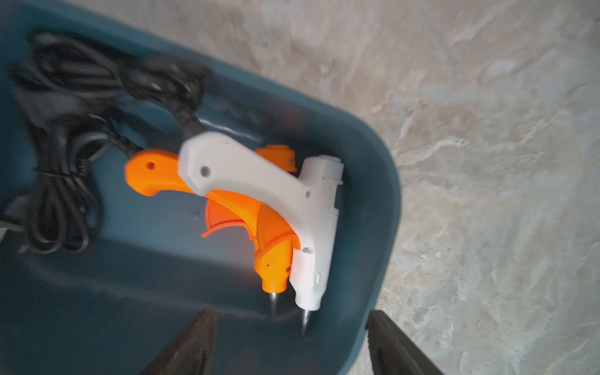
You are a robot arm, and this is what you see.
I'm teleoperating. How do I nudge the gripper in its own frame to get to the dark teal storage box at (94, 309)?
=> Left 0.143m, down 0.047m, forward 0.039m
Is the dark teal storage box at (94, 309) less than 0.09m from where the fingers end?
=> No
